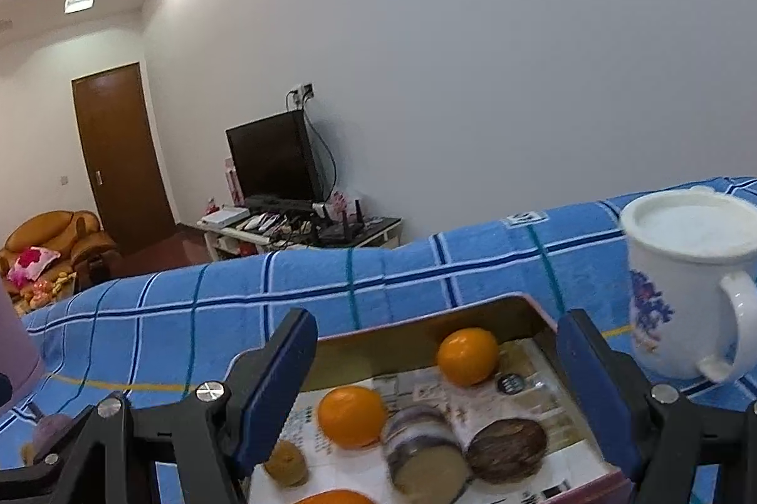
### Is the white mug to the right of the blue checked cloth @ (150,335) or to the left of it, in the image?
1. right
2. left
1

### Going by the image alone, is the small orange @ (470,352) on the right or the left of the blue checked cloth @ (150,335)?
1. left
2. right
2

### Against the blue checked cloth @ (150,335), is the white mug nearer to or farther from the camera? Pick closer or farther.
1. farther
2. closer
2

### Is the small orange @ (470,352) narrow enough to go between the gripper's fingers at their full opening of 8 cm?
1. Yes
2. No
1

### is the blue checked cloth @ (150,335) down or up from the white mug in the frame
1. down
2. up
1

### If the small orange @ (470,352) were slid to the white mug, which way would it move in the image, down or up?
1. up
2. down
1

